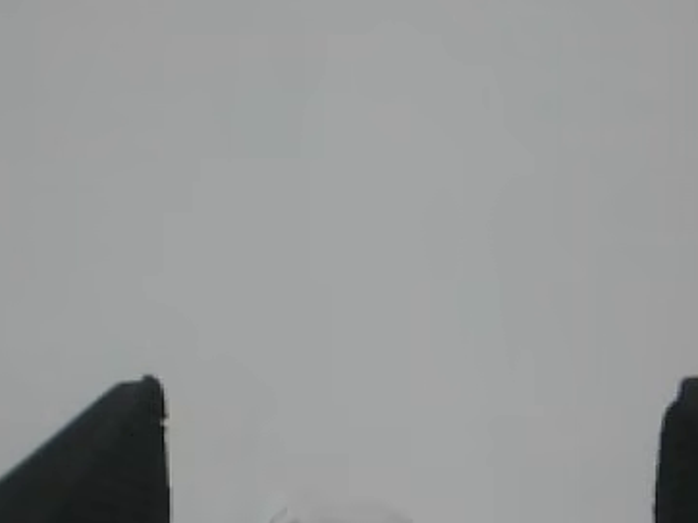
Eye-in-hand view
### How far are the spot at column 382, row 373 and the spot at column 419, row 284 from each other?
1: 0.035 m 2: 0.049 m
2: 0.049 m

### How big is the depth gap between the spot at column 305, row 487 and the spot at column 461, row 95?
1: 0.261 m 2: 0.143 m 3: 0.043 m 4: 0.078 m
4: 0.078 m

### What's the distance between the spot at column 461, row 95 and the spot at column 26, row 518?
1: 0.343 m 2: 0.594 m
1: 0.343 m

